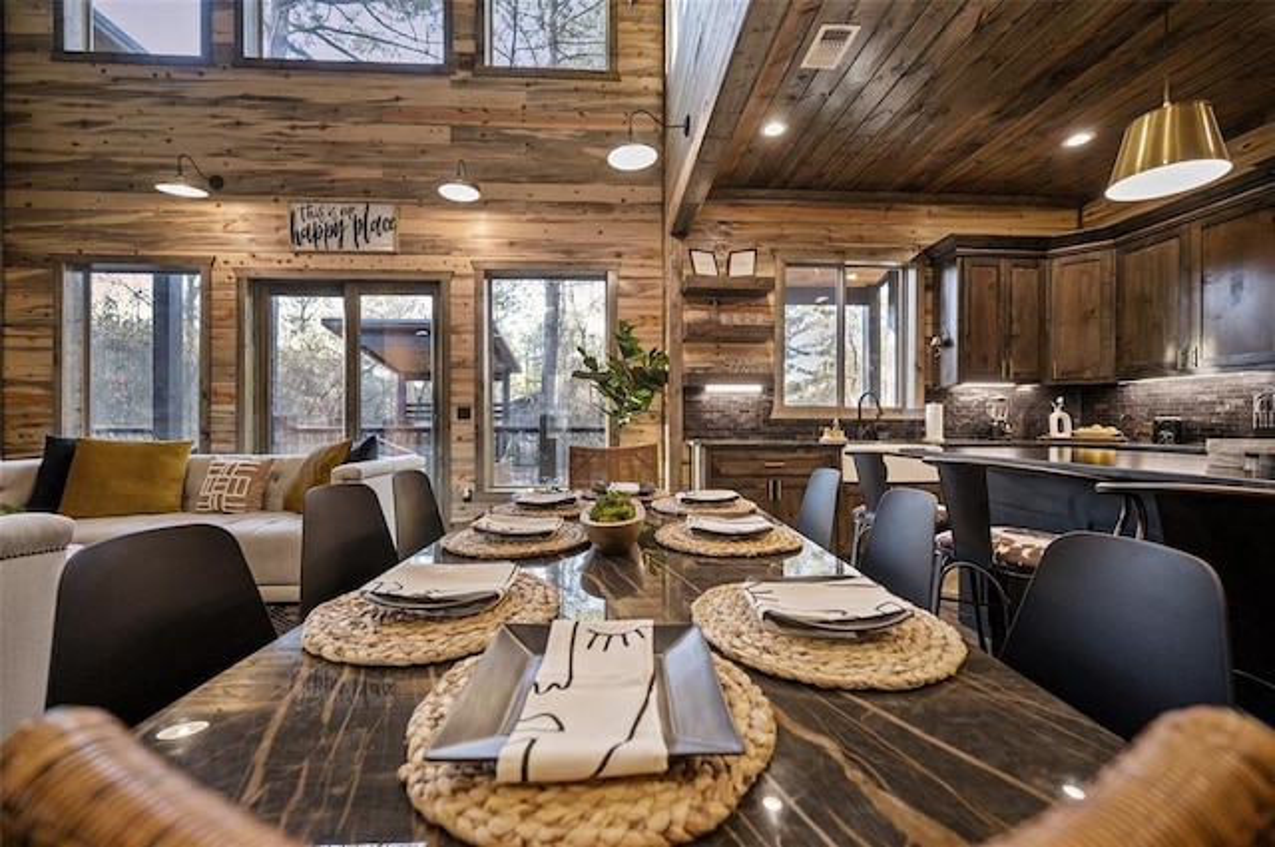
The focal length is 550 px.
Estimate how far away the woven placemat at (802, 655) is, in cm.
75.2
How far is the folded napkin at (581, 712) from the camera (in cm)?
55.5
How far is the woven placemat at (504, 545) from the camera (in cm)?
140.2
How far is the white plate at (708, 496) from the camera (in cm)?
200.6
